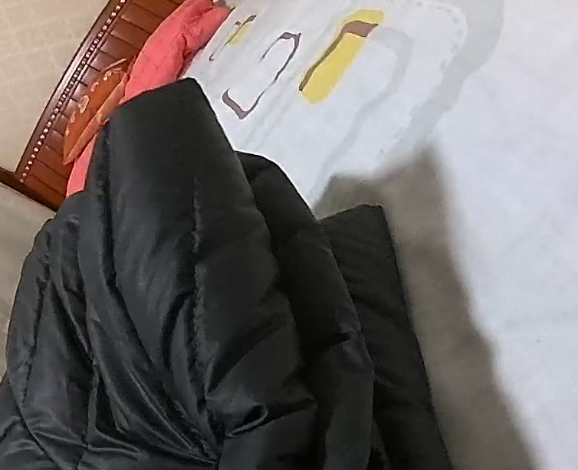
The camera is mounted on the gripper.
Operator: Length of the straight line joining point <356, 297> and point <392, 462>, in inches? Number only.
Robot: 2.1
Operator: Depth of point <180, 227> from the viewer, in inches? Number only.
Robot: 5.0
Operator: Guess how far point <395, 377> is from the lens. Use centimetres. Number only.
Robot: 12.2
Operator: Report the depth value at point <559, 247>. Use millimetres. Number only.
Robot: 110
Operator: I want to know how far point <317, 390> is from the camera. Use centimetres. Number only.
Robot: 10.3
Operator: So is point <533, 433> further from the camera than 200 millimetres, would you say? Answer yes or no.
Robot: no
